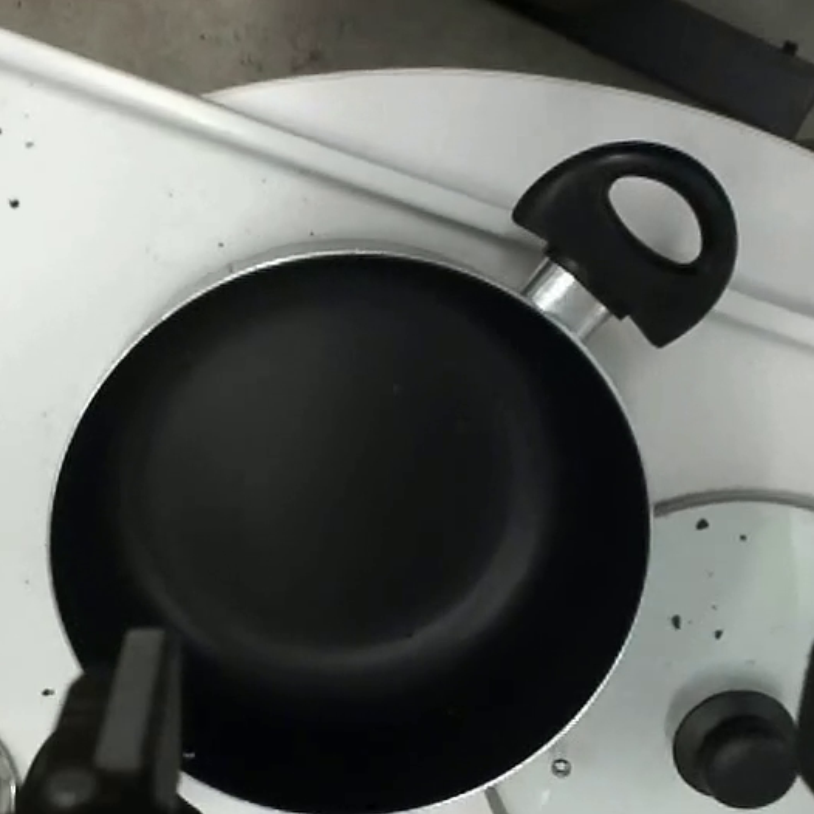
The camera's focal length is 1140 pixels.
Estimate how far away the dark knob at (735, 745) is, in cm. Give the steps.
Actual size ≈ 5.9 cm
Opposite edges: (735, 690), (735, 807)
Size in the image = 807 − 690 = 117 px
Distance = focal length × actual size / size in the image = 1140 × 5.9 / 117 = 57.5 cm
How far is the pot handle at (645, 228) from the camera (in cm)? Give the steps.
Actual size ≈ 8.0 cm
Opposite edges: (565, 160), (721, 294)
Size in the image = √((721 − 565)² + (294 − 160)²) = 206 px
Distance = focal length × actual size / size in the image = 1140 × 8.0 / 206 = 44.3 cm
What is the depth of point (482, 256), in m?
0.53
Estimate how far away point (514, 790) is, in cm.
62.3
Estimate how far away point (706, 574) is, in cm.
58.0
